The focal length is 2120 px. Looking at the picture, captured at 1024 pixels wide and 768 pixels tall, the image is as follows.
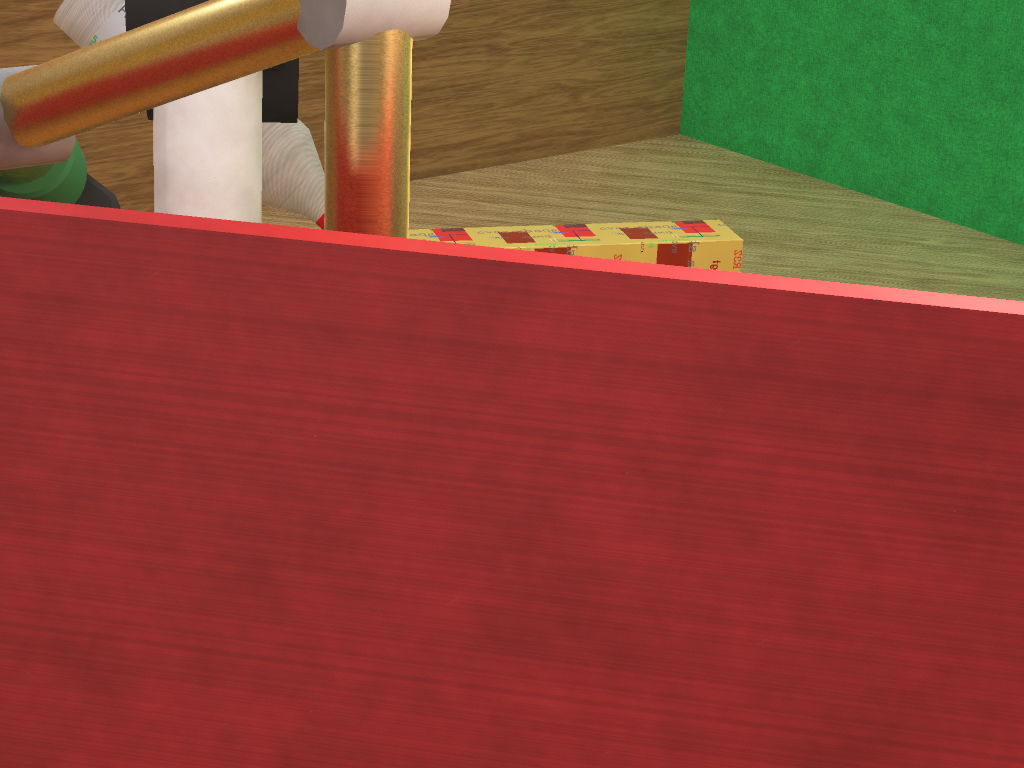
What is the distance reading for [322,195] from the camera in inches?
76.10

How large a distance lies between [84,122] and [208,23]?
0.117 metres

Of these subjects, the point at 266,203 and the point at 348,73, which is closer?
the point at 348,73

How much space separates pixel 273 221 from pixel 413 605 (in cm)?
408.7

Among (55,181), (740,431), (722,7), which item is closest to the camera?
(740,431)

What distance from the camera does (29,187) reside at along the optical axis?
131.8 cm

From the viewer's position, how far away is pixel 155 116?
1.635 meters

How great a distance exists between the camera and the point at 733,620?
1.066 metres

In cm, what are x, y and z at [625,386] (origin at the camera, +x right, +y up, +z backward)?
(5.5, -0.1, -103.2)

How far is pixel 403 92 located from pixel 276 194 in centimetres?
83.0

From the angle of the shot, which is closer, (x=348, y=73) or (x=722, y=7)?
(x=348, y=73)

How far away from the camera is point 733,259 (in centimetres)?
168.3

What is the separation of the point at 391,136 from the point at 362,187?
31 mm

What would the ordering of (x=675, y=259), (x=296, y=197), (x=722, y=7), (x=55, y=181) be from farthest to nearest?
(x=722, y=7), (x=296, y=197), (x=675, y=259), (x=55, y=181)

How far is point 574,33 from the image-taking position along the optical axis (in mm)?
5713

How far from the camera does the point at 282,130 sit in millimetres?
1907

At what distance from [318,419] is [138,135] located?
3.988 metres

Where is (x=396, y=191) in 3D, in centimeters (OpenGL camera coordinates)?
(-6.1, 10.1, -111.9)

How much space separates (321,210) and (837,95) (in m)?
3.859

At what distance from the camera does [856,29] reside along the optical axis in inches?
216.84

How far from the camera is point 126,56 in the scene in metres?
1.165

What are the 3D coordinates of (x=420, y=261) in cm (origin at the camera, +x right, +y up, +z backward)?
(-4.4, 5.9, -102.9)

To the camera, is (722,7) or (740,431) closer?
(740,431)
